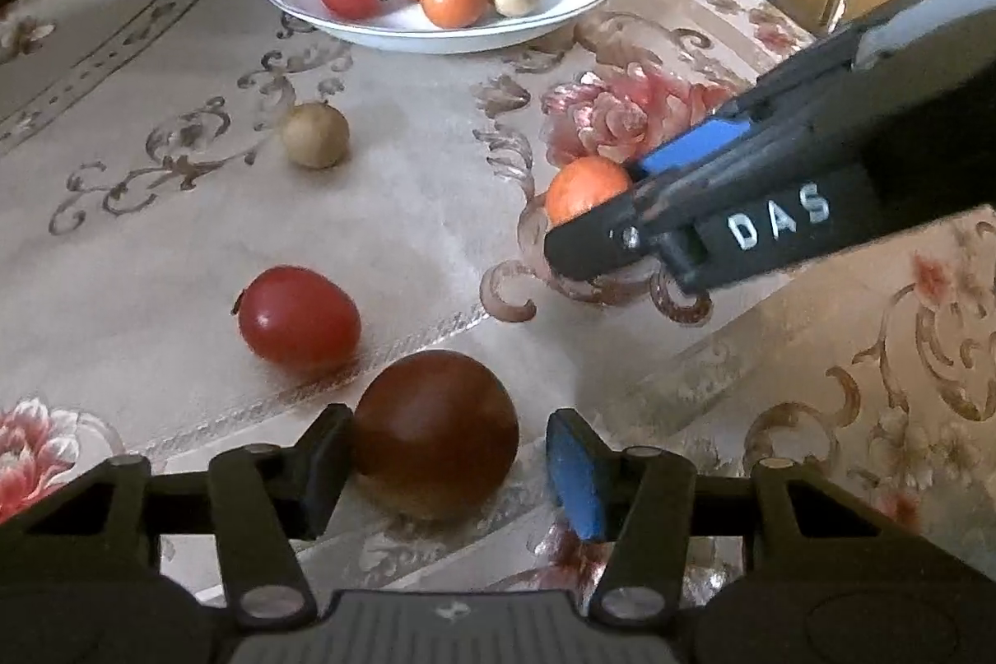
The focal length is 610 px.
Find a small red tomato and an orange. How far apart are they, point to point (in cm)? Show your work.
Small red tomato: at (297, 321), depth ≈ 16.4 cm
Orange: at (585, 183), depth ≈ 18.2 cm
Offset across the image ≈ 9.2 cm
Depth offset = 18.2 − 16.4 = 1.8 cm
Straight-line distance = √(offset across the image² + depth offset²) = √(9.2² + 1.8²) = 9.4 cm
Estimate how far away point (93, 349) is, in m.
0.179
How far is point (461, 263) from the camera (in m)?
0.203
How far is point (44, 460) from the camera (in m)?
0.154
